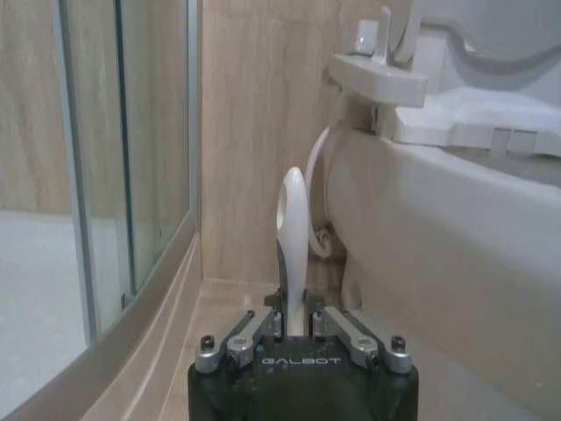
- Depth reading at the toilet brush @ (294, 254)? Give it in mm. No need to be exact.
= 183
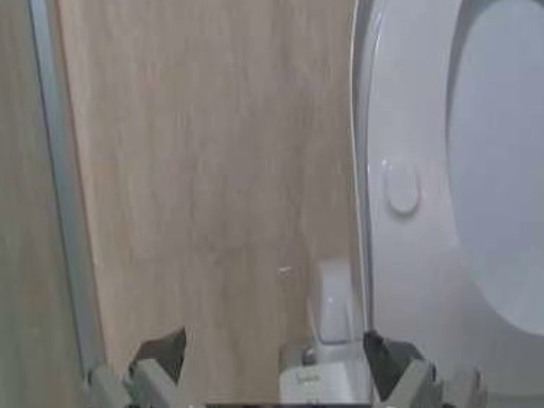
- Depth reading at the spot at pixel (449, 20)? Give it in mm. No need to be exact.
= 489
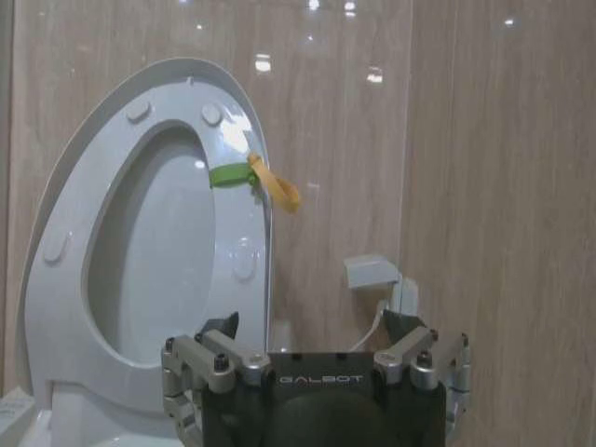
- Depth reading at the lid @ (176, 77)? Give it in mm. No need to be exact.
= 596
